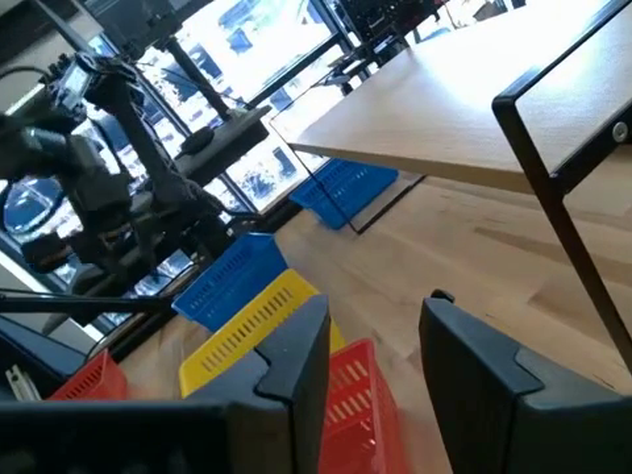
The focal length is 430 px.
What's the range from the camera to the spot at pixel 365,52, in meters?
around 2.622 m
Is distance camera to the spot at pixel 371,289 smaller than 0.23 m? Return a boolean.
false
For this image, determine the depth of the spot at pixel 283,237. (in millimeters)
around 735 mm
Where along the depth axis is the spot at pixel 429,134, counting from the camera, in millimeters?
around 253 mm
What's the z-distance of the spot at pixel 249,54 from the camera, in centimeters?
around 337.8 cm
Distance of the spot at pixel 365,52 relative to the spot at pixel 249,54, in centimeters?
around 115.8 cm
